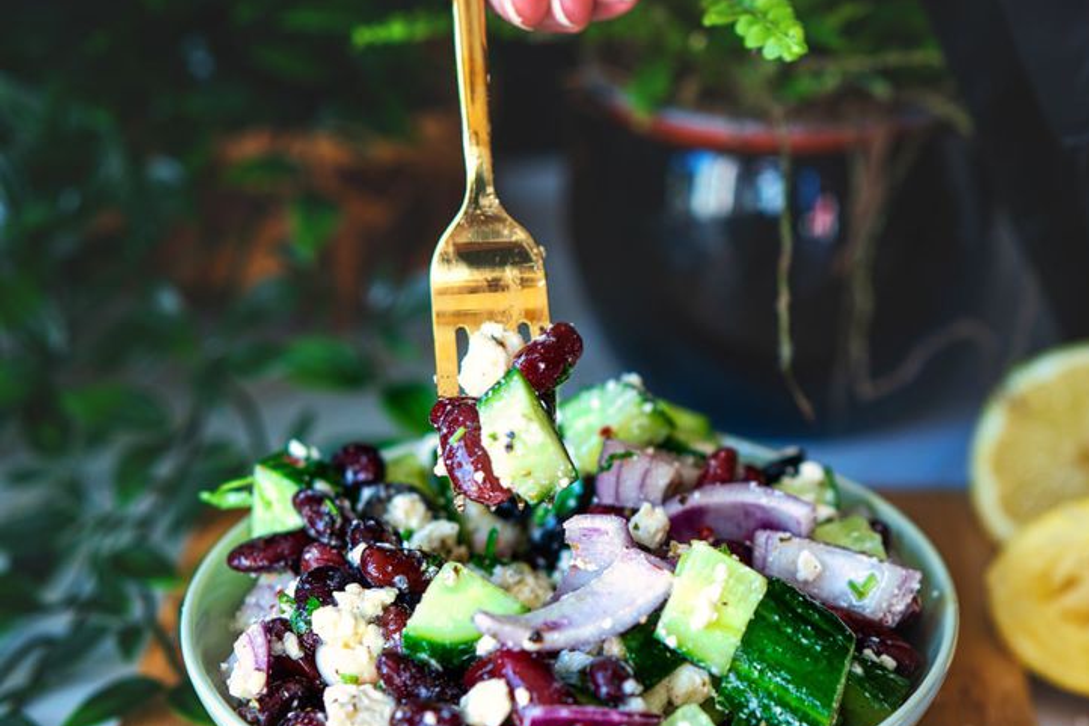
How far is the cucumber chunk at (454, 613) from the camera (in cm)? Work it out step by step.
Edges: (477, 569), (412, 655)
Actual size ≈ 2.2 cm
Size in the image = √((477 − 412)² + (655 − 569)²) = 108 px
Focal length ≈ 2390 px
Distance from the camera = focal length × actual size / size in the image = 2390 × 2.2 / 108 = 48.7 cm
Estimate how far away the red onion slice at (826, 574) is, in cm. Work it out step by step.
Edges: (752, 551), (915, 602)
Actual size ≈ 3.6 cm
Size in the image = √((915 − 752)² + (602 − 551)²) = 171 px
Distance from the camera = focal length × actual size / size in the image = 2390 × 3.6 / 171 = 50.3 cm
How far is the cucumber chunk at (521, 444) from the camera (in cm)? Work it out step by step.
Edges: (496, 384), (550, 500)
Actual size ≈ 2.7 cm
Size in the image = √((550 − 496)² + (500 − 384)²) = 128 px
Distance from the camera = focal length × actual size / size in the image = 2390 × 2.7 / 128 = 50.4 cm
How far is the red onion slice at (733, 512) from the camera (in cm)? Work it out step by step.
Edges: (669, 518), (814, 507)
Actual size ≈ 3.1 cm
Size in the image = √((814 − 669)² + (518 − 507)²) = 145 px
Distance from the camera = focal length × actual size / size in the image = 2390 × 3.1 / 145 = 51.1 cm
